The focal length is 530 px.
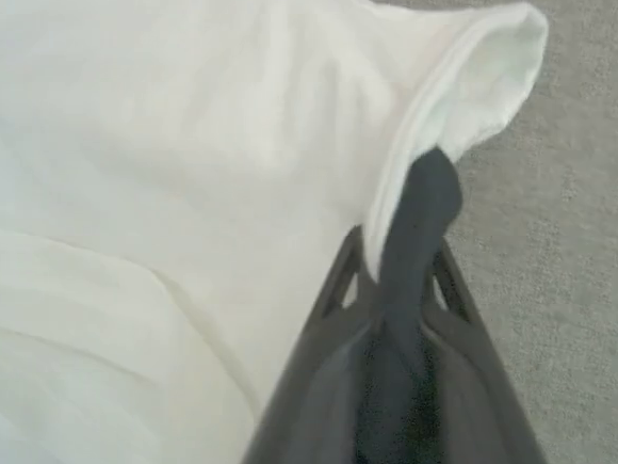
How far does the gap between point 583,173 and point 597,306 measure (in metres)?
0.044

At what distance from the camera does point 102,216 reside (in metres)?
0.184

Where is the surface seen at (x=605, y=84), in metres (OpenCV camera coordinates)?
(0.102, -0.050, 0.166)

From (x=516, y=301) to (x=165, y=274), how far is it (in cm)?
11.5

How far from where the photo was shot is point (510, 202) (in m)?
0.169

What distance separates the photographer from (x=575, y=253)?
0.539ft

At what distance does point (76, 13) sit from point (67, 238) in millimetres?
80

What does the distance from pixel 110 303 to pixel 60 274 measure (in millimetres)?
22

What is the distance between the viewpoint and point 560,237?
165 mm

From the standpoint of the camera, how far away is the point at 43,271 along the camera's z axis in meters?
0.188

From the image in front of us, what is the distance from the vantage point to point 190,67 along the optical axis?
0.173 meters

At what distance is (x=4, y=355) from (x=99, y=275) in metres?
0.039

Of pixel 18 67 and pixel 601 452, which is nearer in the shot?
pixel 601 452

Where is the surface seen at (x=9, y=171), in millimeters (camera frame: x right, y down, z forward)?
(-103, -21, 190)

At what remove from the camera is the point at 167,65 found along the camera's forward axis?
176mm

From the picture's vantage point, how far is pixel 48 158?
0.608 ft

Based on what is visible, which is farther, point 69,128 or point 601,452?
point 69,128

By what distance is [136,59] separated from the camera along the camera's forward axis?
180 mm

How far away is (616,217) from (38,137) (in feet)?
0.640

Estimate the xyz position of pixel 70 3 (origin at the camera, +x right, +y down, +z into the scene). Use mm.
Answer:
(-86, -83, 193)
